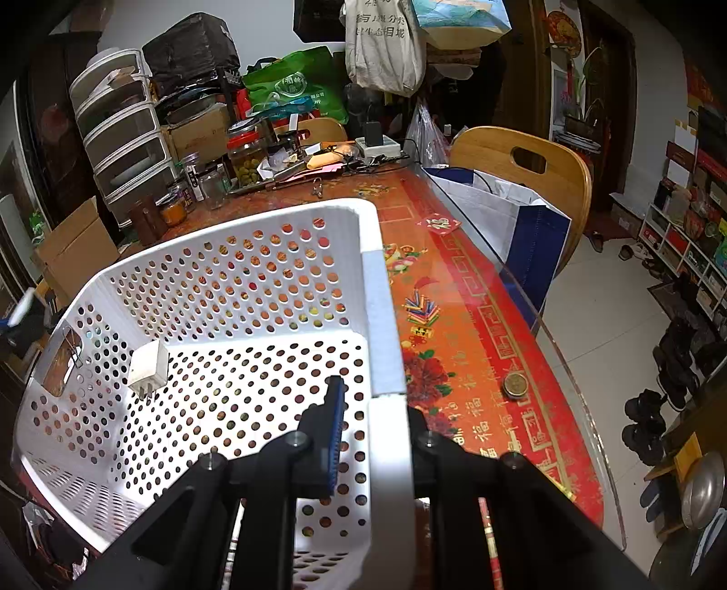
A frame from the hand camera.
Are the camera and the patterned tablecloth at (459, 327) separated by more than 200 mm?
Answer:
yes
the camera and the coin at (515, 386) less than 350 mm apart?
Answer:
yes
What depth does the camera see point (310, 275) at? Report lengths in millimeters.
Answer:
212
Which is closest to the camera between the white perforated basket at (218, 318) and point (183, 181)?
Answer:
white perforated basket at (218, 318)
